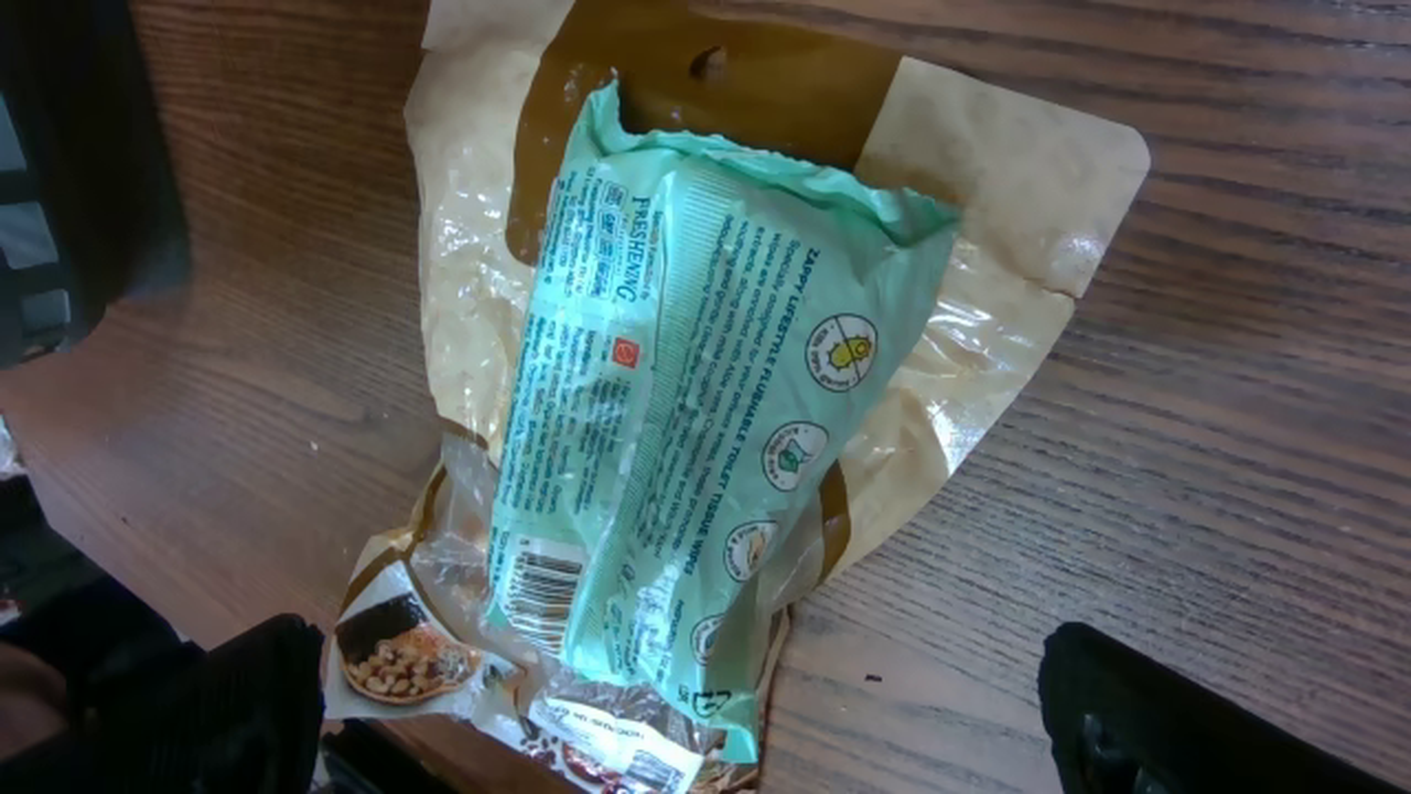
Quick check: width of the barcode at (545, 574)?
14mm.

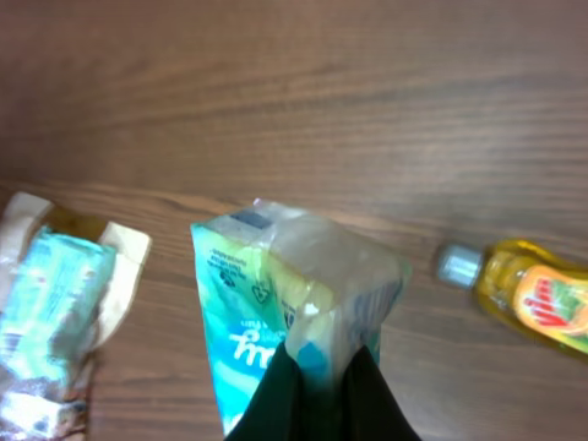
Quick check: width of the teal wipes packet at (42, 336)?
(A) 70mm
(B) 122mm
A

